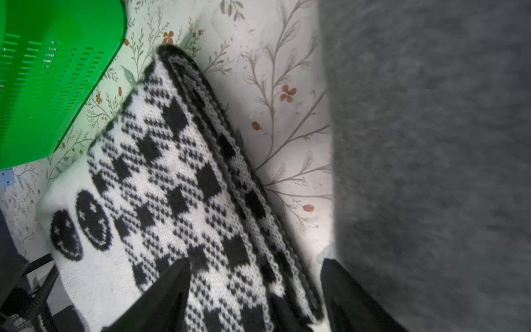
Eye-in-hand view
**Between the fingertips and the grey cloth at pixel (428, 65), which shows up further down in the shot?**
The fingertips

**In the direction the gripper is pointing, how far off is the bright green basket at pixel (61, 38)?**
12.1 cm

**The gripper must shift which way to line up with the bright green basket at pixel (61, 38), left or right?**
Left

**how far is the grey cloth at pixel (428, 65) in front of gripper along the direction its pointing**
1.8 cm

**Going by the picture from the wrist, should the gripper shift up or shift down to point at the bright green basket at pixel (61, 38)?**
Up

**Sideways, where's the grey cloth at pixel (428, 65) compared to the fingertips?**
6.6 cm right

